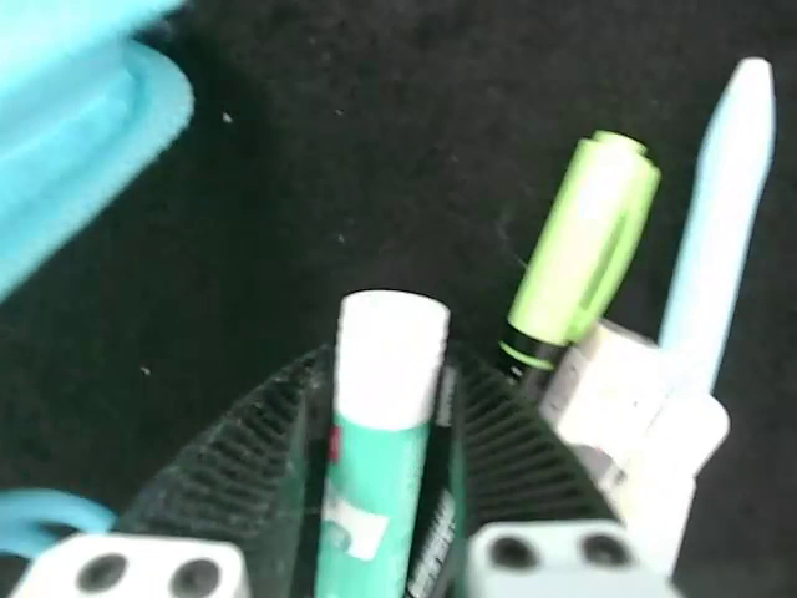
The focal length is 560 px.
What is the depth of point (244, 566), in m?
0.079
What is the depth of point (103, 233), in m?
0.124
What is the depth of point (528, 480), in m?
0.094
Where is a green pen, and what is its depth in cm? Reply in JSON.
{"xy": [588, 242], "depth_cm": 11.2}
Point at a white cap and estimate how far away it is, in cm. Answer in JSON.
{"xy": [391, 330], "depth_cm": 10.9}
